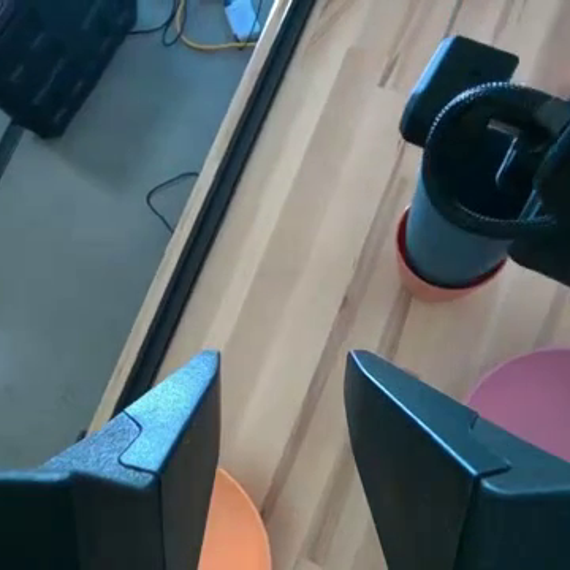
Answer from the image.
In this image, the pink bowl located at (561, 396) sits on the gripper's right.
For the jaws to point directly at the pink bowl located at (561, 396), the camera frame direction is down.
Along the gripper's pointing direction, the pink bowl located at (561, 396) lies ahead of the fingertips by 24.5 centimeters.
